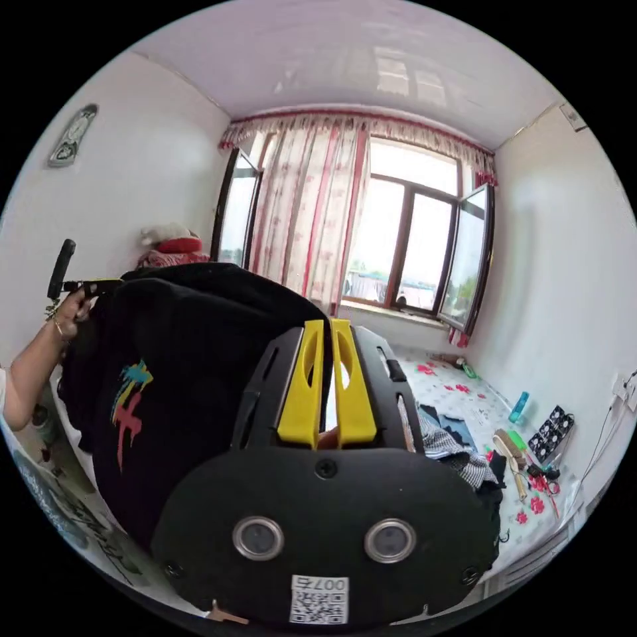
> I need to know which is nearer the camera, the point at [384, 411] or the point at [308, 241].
The point at [384, 411]
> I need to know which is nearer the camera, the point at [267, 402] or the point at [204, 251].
The point at [267, 402]
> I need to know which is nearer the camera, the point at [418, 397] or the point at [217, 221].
The point at [418, 397]
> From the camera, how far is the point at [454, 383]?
1.31m
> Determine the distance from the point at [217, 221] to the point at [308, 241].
0.95m
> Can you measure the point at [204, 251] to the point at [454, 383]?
2.55m
